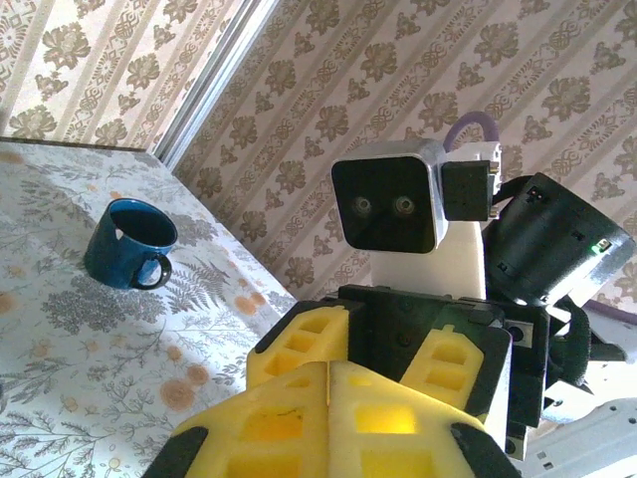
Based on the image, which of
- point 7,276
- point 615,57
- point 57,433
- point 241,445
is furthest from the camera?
point 615,57

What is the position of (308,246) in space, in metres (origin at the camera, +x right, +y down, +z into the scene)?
(-0.028, 0.014, 0.791)

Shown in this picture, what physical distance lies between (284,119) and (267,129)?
4.3 cm

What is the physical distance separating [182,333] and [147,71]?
476 mm

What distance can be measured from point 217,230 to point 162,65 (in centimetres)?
31.7

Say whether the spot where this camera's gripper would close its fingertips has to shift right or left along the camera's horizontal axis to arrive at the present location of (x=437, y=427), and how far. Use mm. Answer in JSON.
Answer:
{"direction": "right", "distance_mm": 17}

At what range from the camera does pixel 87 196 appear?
58.4 cm

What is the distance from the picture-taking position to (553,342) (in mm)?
233

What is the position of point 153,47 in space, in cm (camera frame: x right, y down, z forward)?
(-28.8, -32.9, 65.8)

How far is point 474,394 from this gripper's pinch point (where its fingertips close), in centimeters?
4.3

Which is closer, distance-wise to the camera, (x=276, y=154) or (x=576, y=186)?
(x=576, y=186)

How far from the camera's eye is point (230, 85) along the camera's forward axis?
80.5 centimetres

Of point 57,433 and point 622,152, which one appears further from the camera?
point 622,152

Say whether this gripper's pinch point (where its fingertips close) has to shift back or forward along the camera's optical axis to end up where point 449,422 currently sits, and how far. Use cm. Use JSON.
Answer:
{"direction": "back", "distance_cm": 3.1}

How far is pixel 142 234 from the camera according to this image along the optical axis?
52.2cm

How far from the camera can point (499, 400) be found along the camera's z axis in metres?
0.110

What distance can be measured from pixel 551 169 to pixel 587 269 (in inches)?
19.83

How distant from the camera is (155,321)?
0.492 meters

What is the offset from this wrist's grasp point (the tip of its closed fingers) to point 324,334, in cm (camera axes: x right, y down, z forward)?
(-0.1, 0.0, 4.9)

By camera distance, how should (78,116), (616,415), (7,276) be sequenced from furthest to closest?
(78,116), (7,276), (616,415)

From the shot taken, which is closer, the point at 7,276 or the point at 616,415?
the point at 616,415

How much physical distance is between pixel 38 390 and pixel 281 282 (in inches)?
20.18

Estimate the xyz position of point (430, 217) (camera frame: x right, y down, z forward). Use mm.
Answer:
(42, -9, 151)

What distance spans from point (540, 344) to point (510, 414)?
0.030m

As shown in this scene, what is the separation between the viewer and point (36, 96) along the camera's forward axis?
0.565m

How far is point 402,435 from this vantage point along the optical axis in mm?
61

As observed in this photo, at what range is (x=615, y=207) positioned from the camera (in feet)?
1.971
